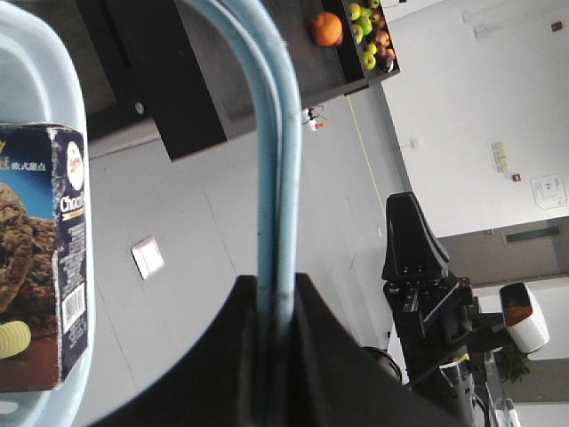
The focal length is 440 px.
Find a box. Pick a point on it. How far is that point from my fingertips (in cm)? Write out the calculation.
Where the fingertips would meet: pixel (274, 304), depth ≈ 12.0 cm
Box: pixel (42, 160), depth ≈ 19.6 cm
Ahead = object depth - fingertip depth = 19.6 - 12.0 = 7.6 cm
Right of the fingertips ≈ -10.3 cm
Down from the fingertips ≈ -4.5 cm
Total distance = √(ahead² + right² + down²) = √(7.6² + (-10.3)² + (-4.5)²) = 13.6 cm
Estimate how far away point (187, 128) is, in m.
0.600
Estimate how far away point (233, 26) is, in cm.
9.2
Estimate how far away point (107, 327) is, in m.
1.290
